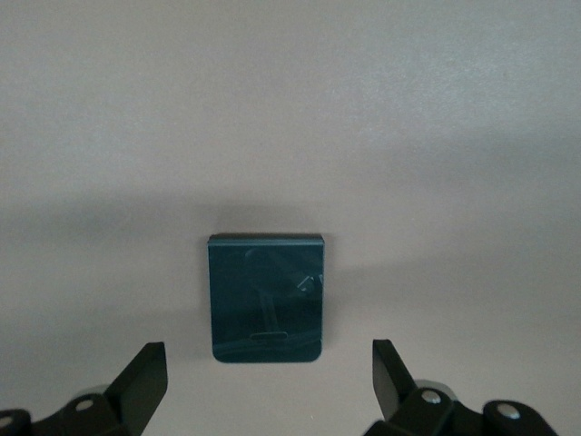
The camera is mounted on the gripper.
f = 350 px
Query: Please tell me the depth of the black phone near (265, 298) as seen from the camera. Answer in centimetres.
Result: 21.4
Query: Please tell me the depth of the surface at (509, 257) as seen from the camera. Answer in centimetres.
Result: 23.0
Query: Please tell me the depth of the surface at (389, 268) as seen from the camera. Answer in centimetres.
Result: 23.0
